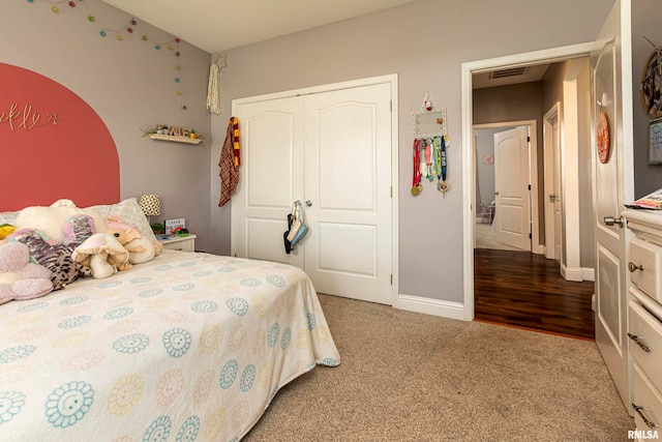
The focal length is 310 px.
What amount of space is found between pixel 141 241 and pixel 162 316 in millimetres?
1058

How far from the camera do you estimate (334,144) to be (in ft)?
10.1

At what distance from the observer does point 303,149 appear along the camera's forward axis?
128 inches

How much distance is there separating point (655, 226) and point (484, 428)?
3.43 ft

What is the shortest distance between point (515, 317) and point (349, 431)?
6.35 ft

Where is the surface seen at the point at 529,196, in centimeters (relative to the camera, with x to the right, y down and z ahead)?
(324, -41, 511)

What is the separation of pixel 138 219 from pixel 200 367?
5.49 ft

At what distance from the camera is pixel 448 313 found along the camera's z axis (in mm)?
2631

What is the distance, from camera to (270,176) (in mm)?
3438

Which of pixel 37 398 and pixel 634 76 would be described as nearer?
pixel 37 398

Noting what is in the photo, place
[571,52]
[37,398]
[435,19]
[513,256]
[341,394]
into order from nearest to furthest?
1. [37,398]
2. [341,394]
3. [571,52]
4. [435,19]
5. [513,256]

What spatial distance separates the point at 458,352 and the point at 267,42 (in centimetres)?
343

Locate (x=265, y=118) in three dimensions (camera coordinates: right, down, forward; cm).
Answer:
(-72, -112, 343)

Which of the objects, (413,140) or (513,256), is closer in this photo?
(413,140)

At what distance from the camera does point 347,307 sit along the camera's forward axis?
9.37 feet

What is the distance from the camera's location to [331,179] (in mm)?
3125

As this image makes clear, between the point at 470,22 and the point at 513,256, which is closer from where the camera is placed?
the point at 470,22

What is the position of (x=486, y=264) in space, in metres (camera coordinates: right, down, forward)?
(2.26, 0.63, 4.54)

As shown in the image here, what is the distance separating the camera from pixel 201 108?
11.7 feet

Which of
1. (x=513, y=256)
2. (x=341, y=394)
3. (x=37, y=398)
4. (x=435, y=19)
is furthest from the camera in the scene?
(x=513, y=256)

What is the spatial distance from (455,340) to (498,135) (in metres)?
5.12

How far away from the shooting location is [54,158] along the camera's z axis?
2.36 m

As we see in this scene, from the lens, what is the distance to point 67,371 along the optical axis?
796 mm
